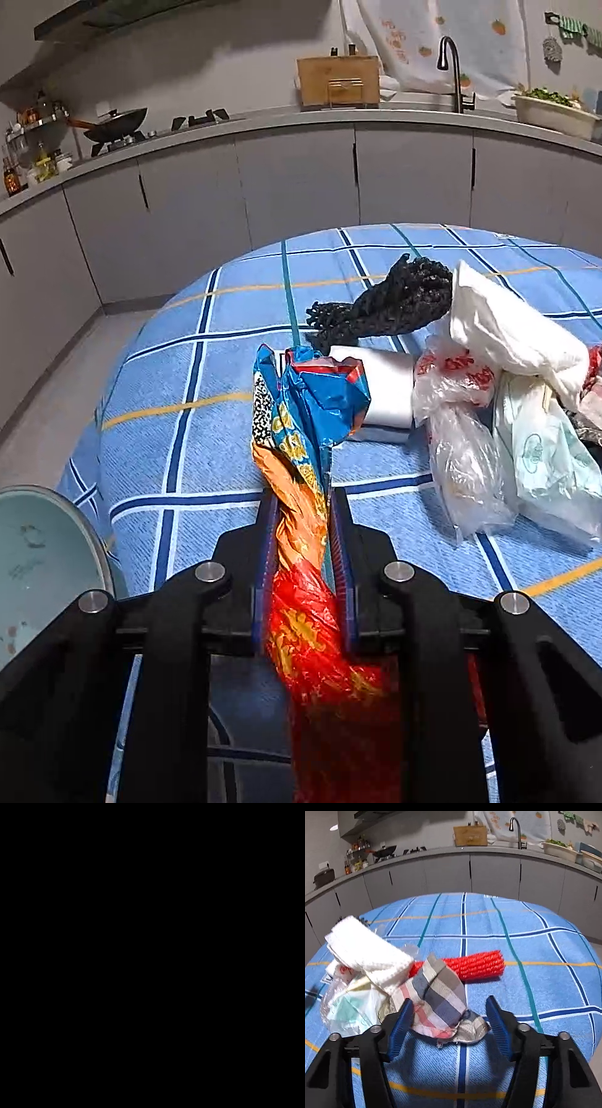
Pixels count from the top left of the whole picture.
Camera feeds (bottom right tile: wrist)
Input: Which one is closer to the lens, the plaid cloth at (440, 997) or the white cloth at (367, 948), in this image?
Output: The plaid cloth is nearer the lens.
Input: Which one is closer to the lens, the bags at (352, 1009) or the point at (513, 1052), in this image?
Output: The point at (513, 1052) is nearer the lens.
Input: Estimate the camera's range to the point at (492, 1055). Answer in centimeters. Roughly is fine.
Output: It's about 11cm away.
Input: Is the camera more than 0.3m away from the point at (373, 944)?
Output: No
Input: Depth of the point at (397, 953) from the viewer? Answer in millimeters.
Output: Close to 143mm.
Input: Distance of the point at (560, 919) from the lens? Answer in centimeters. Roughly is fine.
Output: It's about 26cm away.
